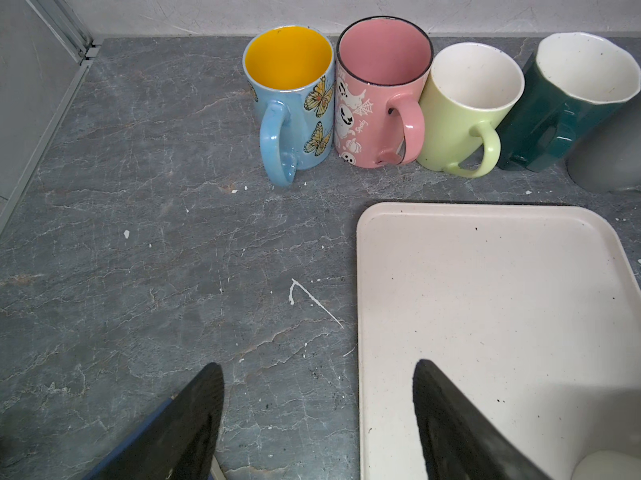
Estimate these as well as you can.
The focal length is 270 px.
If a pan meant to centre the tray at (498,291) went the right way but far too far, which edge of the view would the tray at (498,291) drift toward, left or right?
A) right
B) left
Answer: B
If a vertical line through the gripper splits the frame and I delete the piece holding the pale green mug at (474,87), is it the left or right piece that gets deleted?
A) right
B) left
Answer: A
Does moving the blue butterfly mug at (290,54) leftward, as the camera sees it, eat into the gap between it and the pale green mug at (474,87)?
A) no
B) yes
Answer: A
